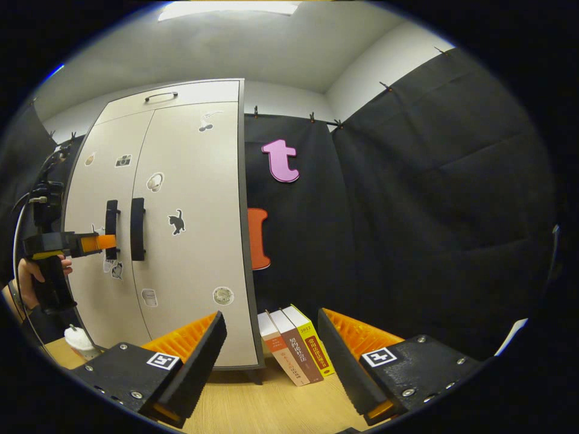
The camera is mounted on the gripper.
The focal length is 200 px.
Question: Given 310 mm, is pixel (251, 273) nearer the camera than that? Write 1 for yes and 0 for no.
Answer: 0

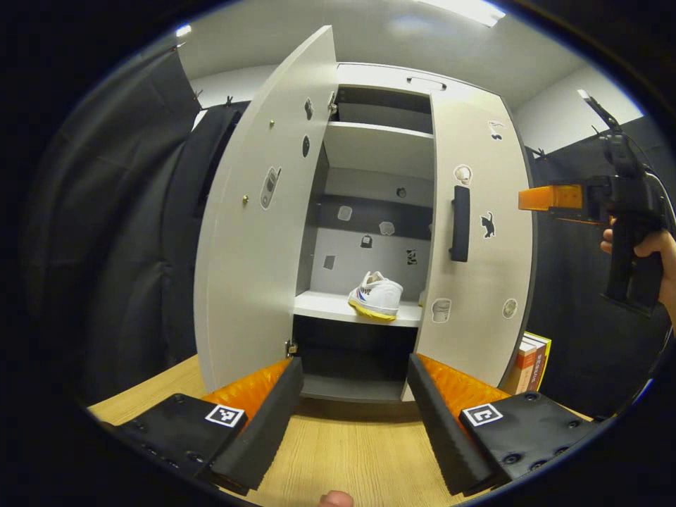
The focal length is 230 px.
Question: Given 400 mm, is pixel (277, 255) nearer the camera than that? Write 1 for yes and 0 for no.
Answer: 1

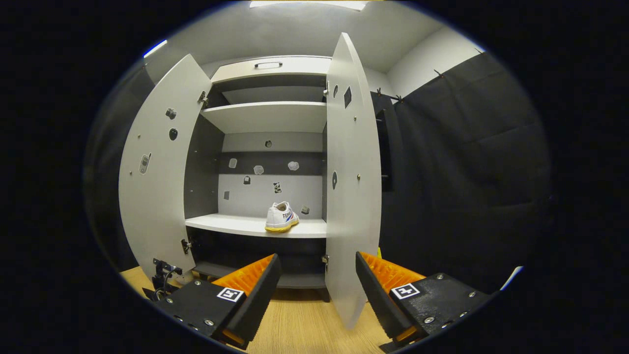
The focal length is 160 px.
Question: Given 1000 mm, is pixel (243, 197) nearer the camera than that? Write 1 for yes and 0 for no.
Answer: 1

